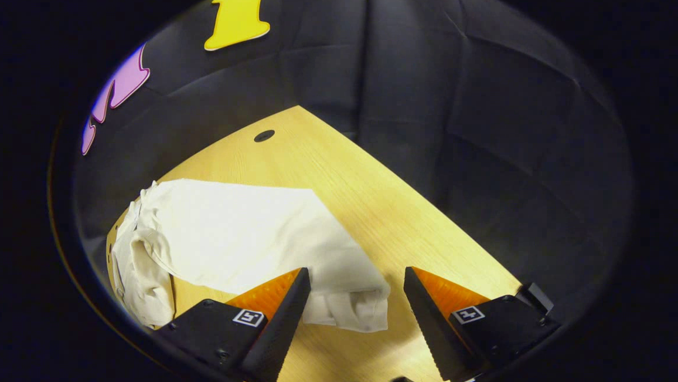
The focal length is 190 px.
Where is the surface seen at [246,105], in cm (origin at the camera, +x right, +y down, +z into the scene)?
(-27.9, -28.5, 46.0)

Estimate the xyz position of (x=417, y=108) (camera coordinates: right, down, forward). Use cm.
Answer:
(22.9, -27.9, 47.4)

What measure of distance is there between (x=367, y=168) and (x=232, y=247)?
0.24m

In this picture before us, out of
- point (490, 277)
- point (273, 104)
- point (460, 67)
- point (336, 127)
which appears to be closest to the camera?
point (490, 277)

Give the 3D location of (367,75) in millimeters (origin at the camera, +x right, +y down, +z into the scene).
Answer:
(80, -404, 475)

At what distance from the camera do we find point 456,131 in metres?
0.45

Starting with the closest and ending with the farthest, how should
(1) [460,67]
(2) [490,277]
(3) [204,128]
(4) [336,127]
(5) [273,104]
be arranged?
(2) [490,277] → (1) [460,67] → (3) [204,128] → (5) [273,104] → (4) [336,127]

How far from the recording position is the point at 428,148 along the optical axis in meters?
0.56

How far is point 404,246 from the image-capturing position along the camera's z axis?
186 millimetres

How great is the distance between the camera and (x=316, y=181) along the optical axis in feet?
0.93

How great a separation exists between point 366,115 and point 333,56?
0.26m

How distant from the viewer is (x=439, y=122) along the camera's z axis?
47.2 cm

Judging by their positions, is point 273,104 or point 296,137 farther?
point 273,104

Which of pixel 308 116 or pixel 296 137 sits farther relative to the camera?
pixel 308 116

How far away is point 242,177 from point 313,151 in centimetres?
14.5

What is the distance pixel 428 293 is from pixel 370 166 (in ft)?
0.76

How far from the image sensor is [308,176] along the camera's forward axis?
0.966 feet

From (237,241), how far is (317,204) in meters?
0.12

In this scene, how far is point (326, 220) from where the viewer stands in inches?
8.88

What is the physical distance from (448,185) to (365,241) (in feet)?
1.71

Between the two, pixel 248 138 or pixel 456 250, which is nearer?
pixel 456 250

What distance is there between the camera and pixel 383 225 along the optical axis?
210 mm

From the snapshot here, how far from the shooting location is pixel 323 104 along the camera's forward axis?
56.2 centimetres
